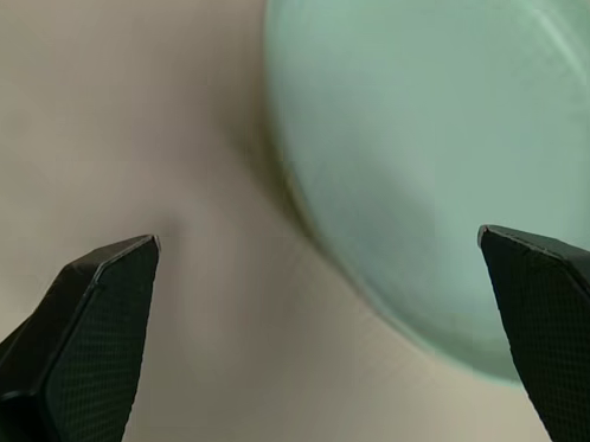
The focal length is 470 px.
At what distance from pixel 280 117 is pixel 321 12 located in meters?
0.050

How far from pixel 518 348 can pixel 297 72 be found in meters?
0.105

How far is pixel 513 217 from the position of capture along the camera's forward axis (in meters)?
0.199

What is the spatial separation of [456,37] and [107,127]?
0.158 meters

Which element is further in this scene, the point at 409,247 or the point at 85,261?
the point at 409,247

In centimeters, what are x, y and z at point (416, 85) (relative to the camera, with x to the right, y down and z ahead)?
(4.8, -5.4, 18.8)

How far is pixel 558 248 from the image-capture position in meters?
0.081

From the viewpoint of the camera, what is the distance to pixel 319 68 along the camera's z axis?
16.1 cm

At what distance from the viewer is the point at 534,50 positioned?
22.6cm

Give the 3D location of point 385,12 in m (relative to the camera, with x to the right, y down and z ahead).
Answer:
(0.036, -0.084, 0.189)

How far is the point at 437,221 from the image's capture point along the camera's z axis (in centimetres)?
17.4

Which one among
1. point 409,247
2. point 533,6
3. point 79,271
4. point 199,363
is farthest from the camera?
point 533,6

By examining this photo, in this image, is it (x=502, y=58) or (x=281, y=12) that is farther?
(x=502, y=58)

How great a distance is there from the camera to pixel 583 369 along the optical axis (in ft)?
0.231

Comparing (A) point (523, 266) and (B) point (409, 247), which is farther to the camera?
(B) point (409, 247)

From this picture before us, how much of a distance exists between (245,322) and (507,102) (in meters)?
0.163

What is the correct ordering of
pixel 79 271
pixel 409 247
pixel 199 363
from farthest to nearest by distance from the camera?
pixel 409 247 → pixel 199 363 → pixel 79 271

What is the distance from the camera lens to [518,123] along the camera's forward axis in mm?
217

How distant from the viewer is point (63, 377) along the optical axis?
60mm

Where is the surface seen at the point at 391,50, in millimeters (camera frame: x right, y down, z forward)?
(38, -68, 186)

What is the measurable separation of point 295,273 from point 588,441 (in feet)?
0.284

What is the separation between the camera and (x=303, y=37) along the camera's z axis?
159mm

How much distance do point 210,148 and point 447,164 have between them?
0.095 meters
